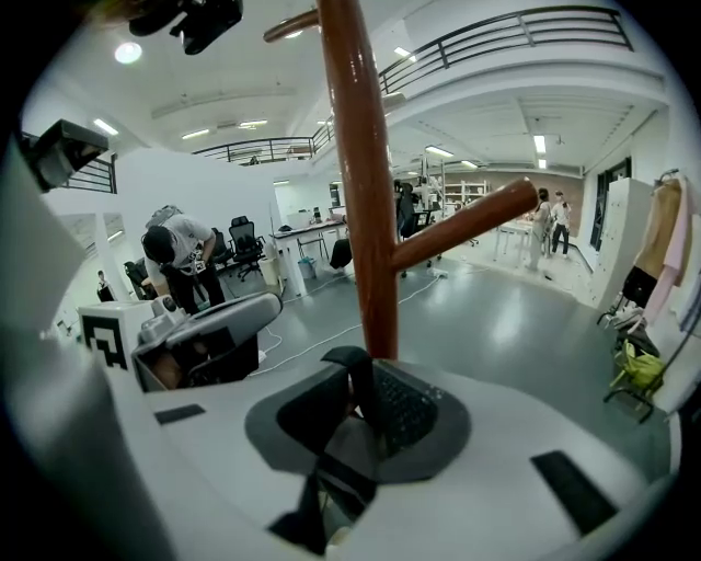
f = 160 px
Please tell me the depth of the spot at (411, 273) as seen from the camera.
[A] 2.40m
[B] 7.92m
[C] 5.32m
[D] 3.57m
[A]
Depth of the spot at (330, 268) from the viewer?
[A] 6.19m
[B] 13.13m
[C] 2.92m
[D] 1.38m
[C]
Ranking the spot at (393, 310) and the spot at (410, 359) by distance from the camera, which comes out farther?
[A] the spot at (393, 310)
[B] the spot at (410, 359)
[B]
